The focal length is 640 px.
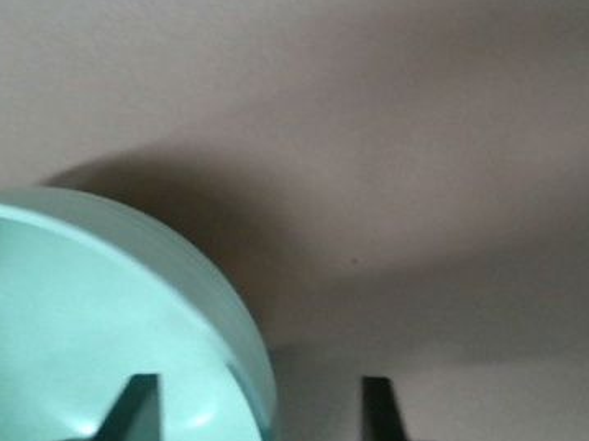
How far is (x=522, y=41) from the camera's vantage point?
0.517ft

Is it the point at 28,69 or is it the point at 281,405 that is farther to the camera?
the point at 281,405

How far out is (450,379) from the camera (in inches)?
7.88

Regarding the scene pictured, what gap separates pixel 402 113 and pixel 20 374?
14.9 centimetres

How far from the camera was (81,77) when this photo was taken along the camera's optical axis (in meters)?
0.184

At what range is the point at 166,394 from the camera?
210 millimetres

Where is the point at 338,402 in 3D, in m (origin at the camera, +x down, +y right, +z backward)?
(0.059, 0.015, -0.211)

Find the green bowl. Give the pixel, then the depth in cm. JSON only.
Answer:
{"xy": [25, 358], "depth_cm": 21.1}

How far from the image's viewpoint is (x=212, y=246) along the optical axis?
19.7 centimetres

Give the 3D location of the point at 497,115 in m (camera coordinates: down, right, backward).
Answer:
(-0.028, 0.054, -0.166)

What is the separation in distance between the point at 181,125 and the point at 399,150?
2.48 inches

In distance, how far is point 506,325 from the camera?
18.9cm

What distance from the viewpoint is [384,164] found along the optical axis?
177 mm

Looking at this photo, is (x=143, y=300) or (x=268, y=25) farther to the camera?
(x=143, y=300)

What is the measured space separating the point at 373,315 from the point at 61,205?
97mm

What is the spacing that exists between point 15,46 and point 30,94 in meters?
0.014

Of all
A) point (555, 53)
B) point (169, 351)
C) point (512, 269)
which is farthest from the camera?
point (169, 351)

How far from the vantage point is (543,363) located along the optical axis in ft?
0.628
